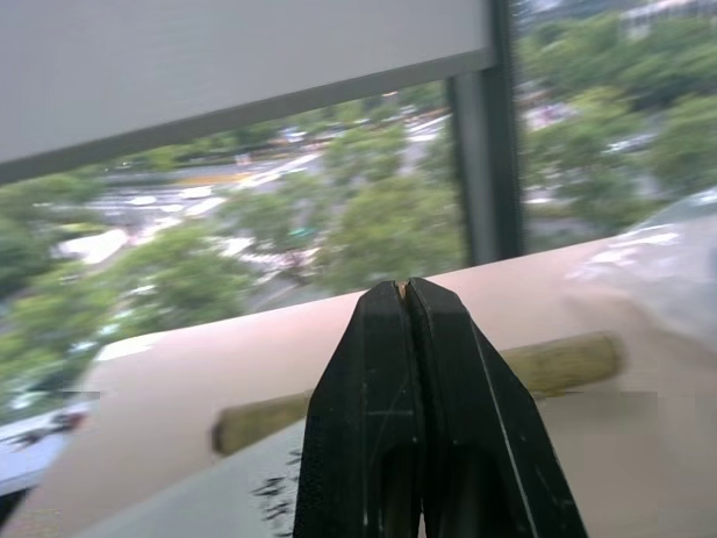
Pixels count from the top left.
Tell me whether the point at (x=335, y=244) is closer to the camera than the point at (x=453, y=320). no
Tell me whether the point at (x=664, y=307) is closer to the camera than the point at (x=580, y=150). yes
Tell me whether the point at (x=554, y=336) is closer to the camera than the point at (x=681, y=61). yes
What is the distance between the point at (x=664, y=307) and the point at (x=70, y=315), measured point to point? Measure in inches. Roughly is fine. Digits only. 43
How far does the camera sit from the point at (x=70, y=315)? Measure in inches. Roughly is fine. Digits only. 40
